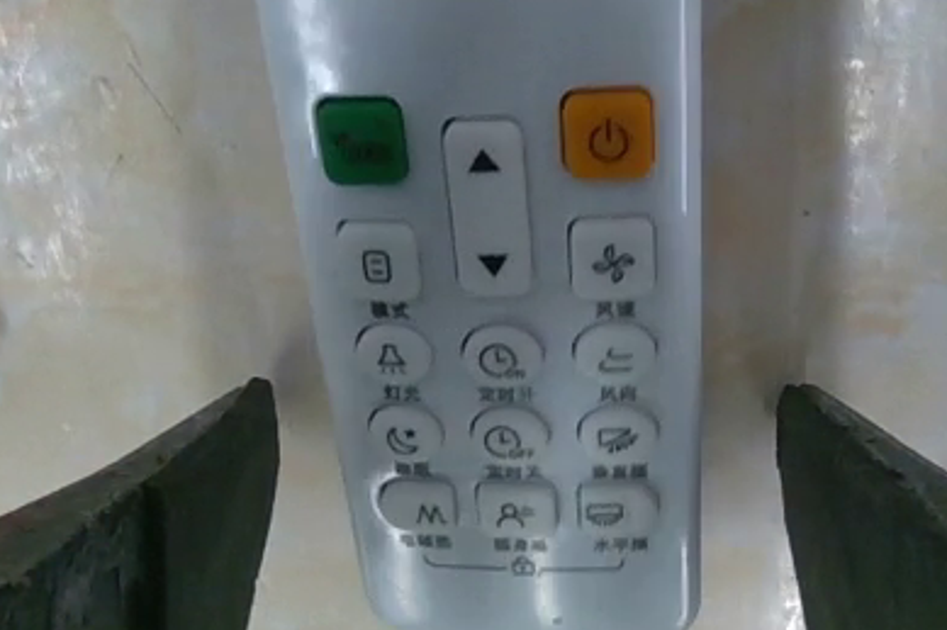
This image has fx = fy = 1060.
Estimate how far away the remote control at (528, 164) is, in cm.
11.4
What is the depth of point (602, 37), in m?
0.106
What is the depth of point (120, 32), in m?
0.130
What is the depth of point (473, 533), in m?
0.136
